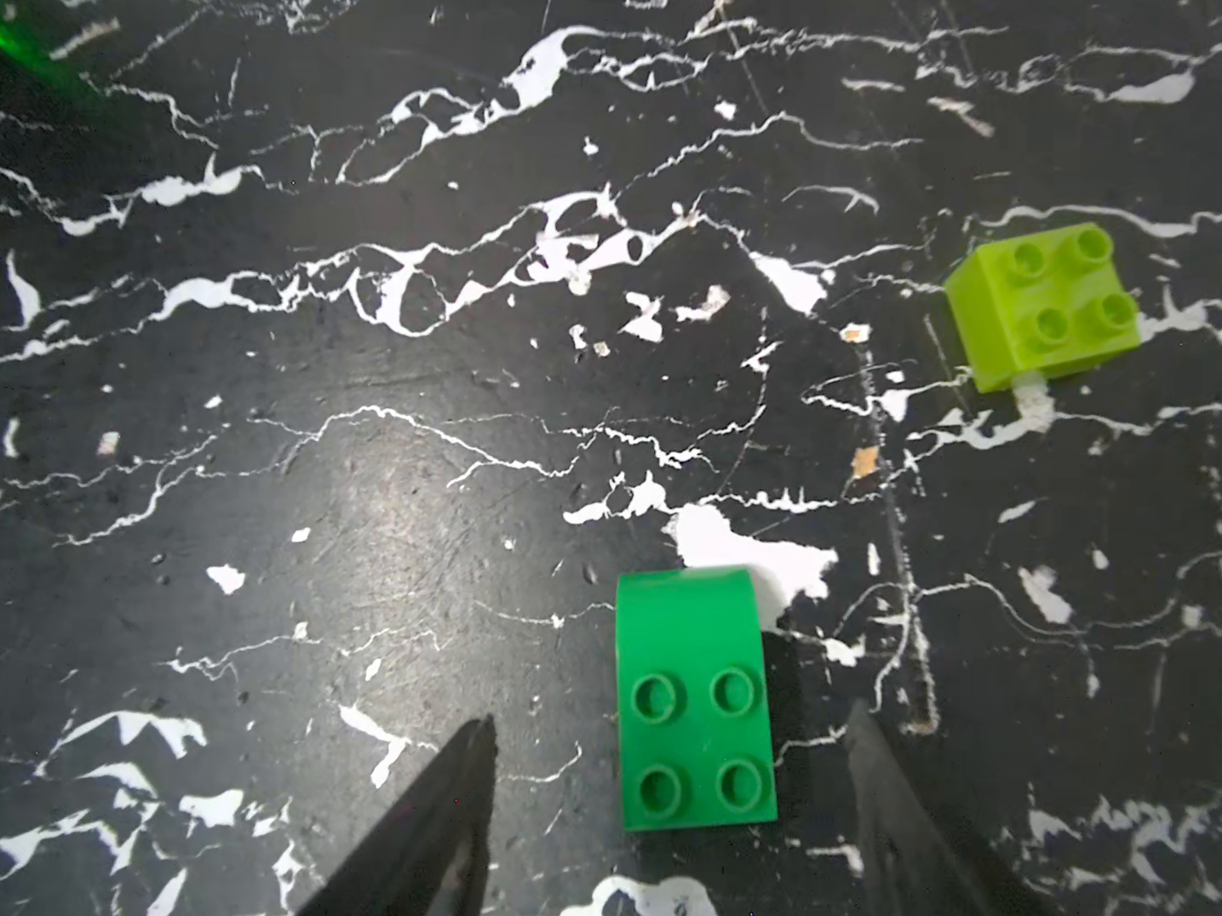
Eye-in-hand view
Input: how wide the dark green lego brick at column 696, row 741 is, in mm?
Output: 30 mm
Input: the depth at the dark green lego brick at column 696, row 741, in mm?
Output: 115 mm
